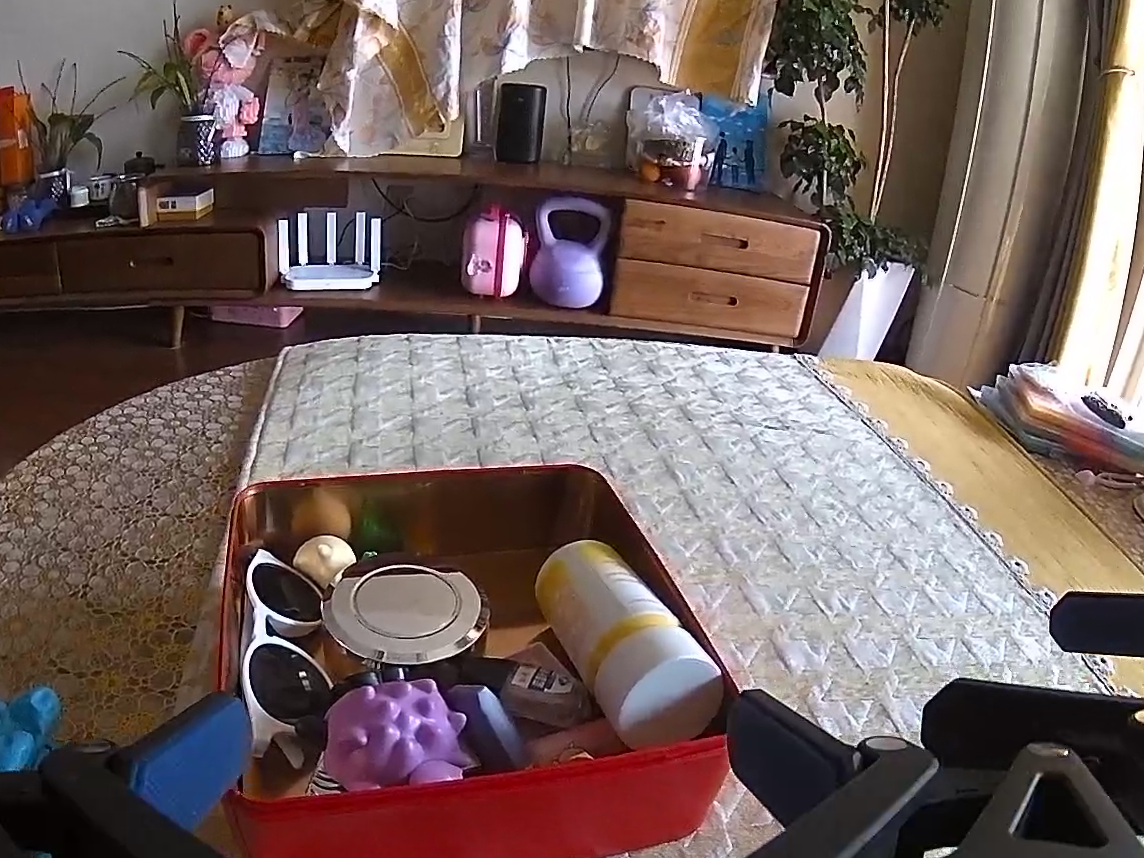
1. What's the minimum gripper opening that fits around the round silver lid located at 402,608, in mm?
Something like 71 mm.
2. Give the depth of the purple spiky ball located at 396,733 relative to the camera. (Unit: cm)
I'd estimate 24.4 cm.
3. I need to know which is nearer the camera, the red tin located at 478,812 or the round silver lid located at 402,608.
Going with the red tin.
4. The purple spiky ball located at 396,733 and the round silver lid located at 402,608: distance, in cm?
Best guess: 8.8 cm.
